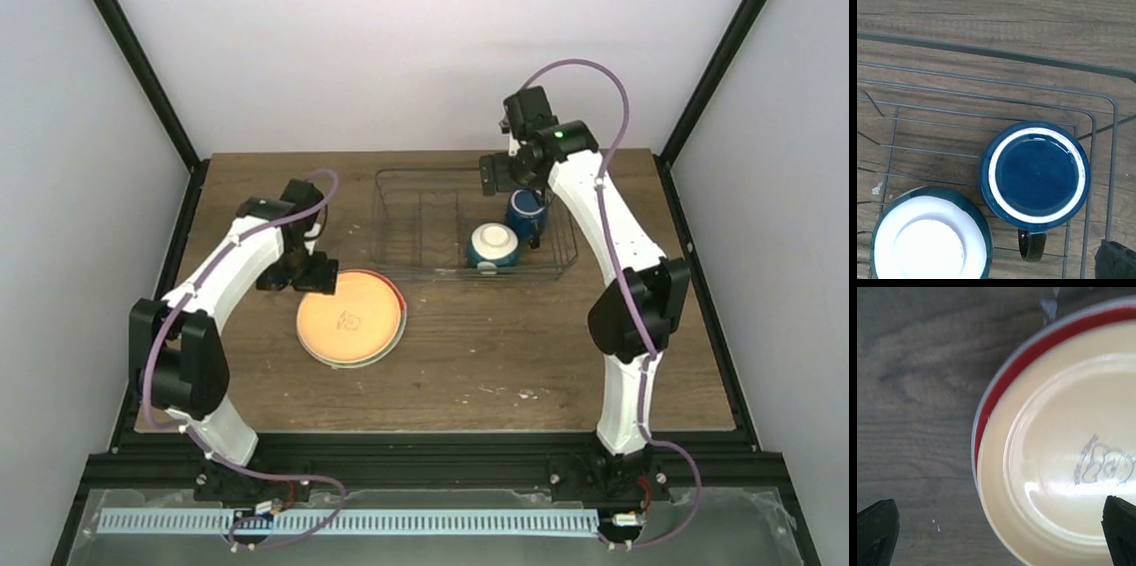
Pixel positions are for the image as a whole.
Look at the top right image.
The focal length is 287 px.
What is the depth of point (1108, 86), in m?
0.330
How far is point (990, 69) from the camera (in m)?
0.333
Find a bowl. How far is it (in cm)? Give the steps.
Location: (930, 251)
Edges: (872, 239), (991, 263)
Size in the image = sqrt((991 - 872)^2 + (263 - 239)^2) = 121 px
True size: about 10.2 cm
Depth = focal length * true size / size in the image = 287 * 10.2 / 121 = 24.2 cm
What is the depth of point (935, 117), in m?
0.325
